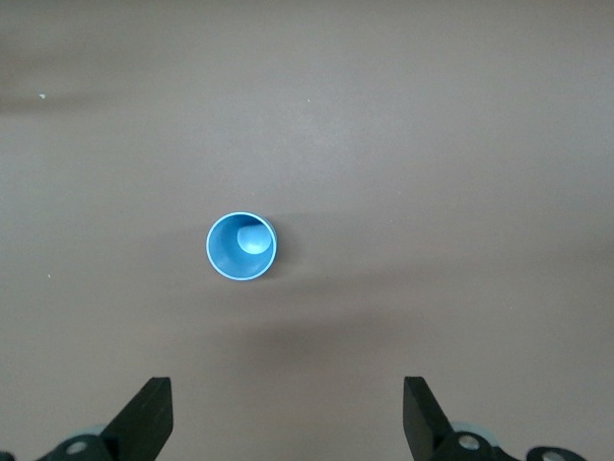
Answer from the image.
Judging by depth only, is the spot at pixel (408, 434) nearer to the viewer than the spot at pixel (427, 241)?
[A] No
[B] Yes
[B] Yes
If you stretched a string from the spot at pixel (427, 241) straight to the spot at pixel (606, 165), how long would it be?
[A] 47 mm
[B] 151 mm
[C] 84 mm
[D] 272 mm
[D] 272 mm
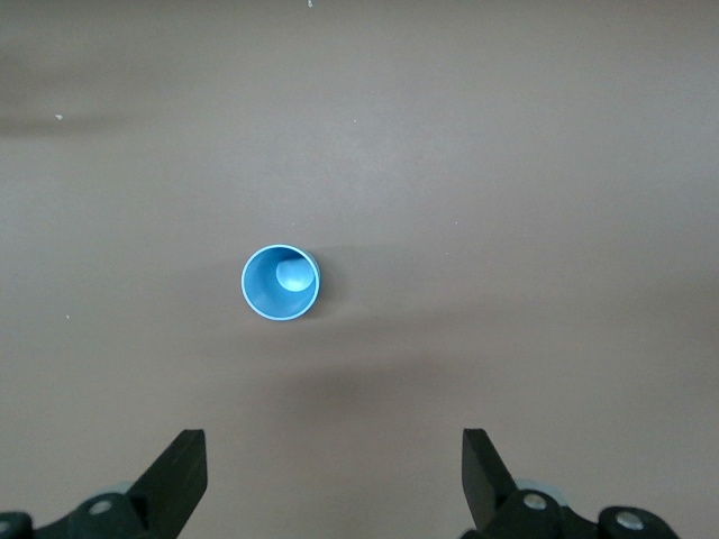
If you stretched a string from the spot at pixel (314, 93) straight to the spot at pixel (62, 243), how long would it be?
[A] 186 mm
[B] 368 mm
[B] 368 mm
